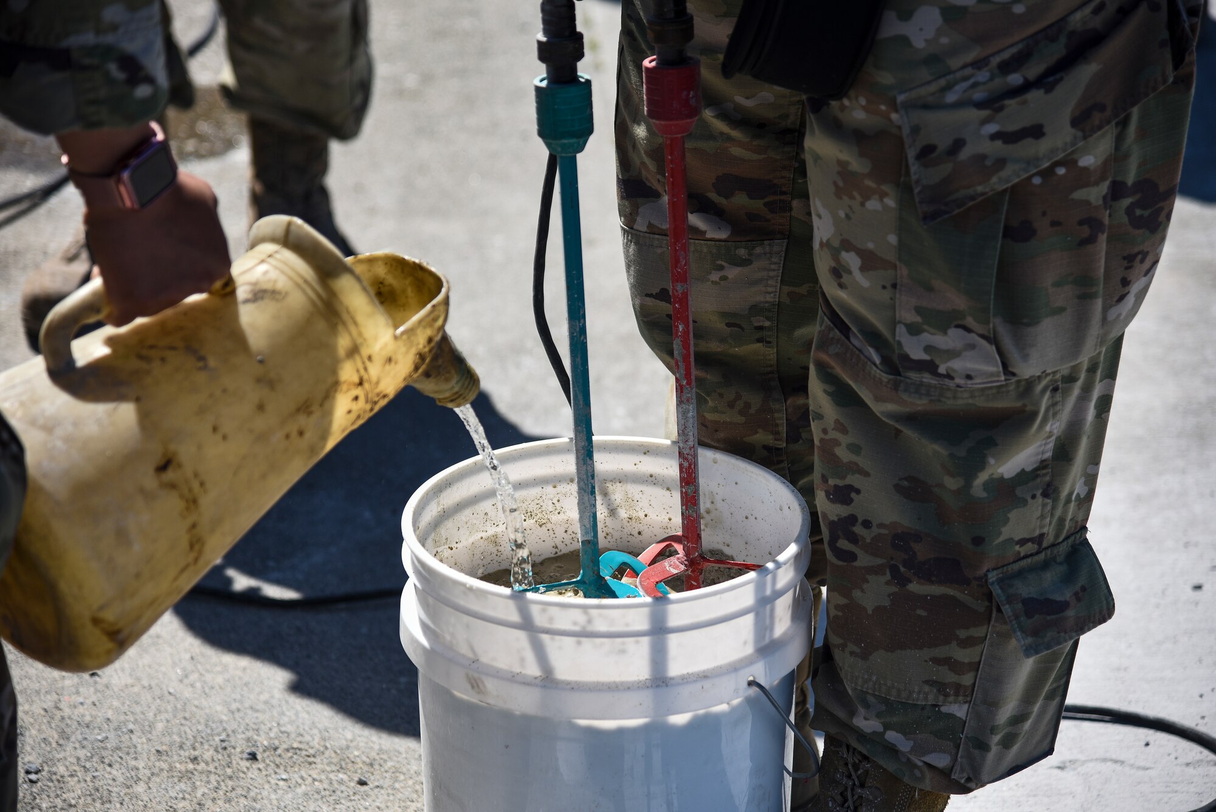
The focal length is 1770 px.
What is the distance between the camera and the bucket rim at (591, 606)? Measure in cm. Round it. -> 124cm.
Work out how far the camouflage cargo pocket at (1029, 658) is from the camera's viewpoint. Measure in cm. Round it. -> 136cm.
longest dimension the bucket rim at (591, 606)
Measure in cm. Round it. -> 29cm.
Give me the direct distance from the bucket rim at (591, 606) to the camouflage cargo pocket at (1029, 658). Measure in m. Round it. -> 0.36m.
